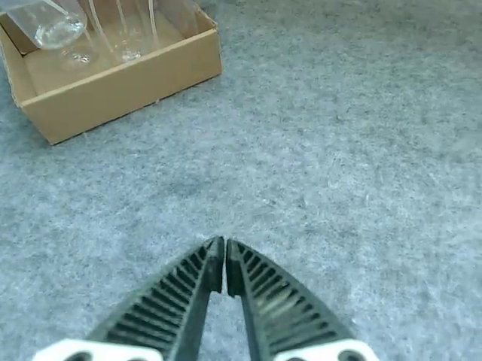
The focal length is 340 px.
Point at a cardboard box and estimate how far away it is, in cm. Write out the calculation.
Pixel: (65, 105)
Endpoints: (9, 80), (219, 72)
Size in the image = sqrt((219 - 9)^2 + (80 - 72)^2) = 210 px
Real size: about 15.7 cm
Depth = focal length * real size / size in the image = 340 * 15.7 / 210 = 25.4 cm
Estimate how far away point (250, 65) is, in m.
0.300
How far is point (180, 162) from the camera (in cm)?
24.1
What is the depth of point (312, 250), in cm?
19.5
